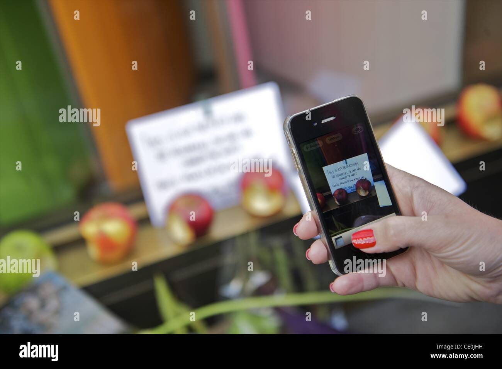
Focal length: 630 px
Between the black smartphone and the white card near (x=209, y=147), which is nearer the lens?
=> The black smartphone.
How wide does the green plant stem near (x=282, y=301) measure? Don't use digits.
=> One centimetre.
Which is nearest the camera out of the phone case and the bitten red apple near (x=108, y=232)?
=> The phone case.
